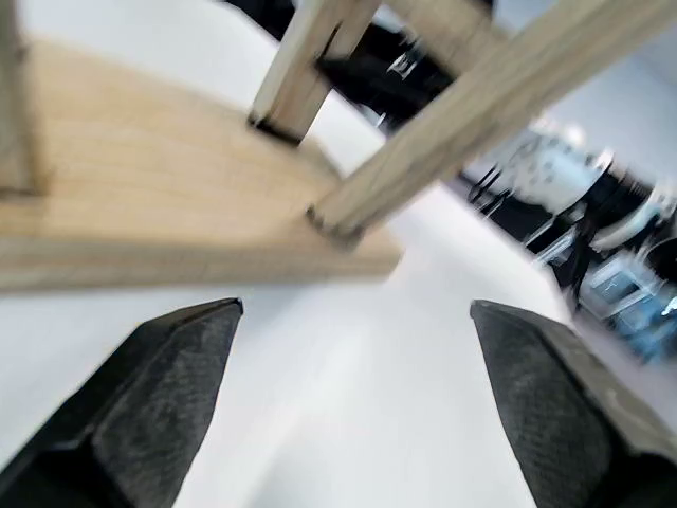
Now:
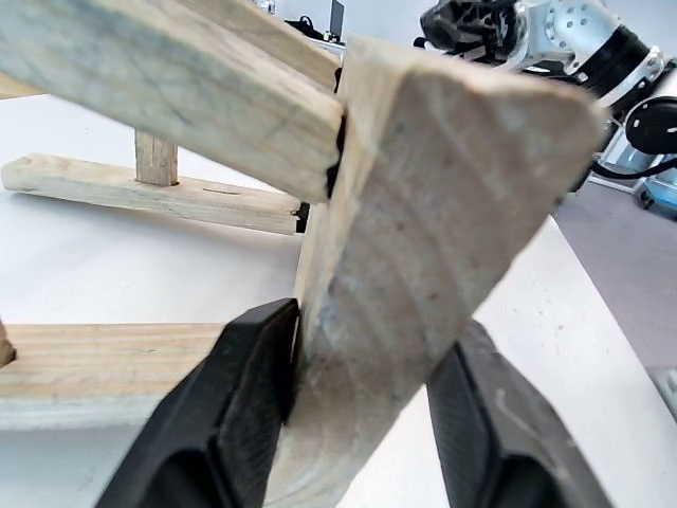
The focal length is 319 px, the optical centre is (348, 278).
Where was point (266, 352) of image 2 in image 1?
on the gripper
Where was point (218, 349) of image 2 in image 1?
on the gripper
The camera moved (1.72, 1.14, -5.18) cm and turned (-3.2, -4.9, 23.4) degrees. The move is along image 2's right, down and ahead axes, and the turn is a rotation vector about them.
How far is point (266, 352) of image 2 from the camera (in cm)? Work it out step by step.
In image 1: it moves with the camera, so can't triangulate
Depth ≈ 6.9 cm
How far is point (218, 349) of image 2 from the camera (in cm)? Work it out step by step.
In image 1: it moves with the camera, so can't triangulate
Depth ≈ 6.7 cm
